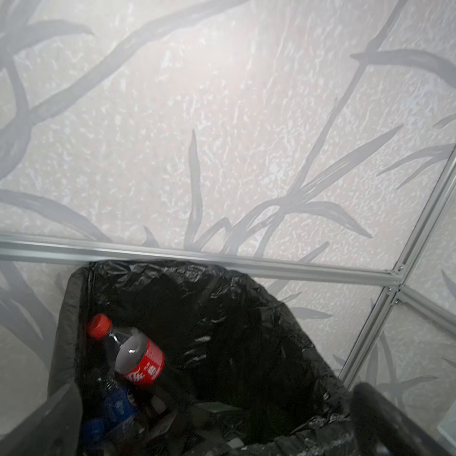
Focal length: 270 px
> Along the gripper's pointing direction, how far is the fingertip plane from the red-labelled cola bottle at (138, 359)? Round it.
9 in
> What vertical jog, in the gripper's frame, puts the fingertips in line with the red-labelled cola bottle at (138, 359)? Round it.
10 in down
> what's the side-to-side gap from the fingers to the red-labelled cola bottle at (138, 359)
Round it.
5 in left
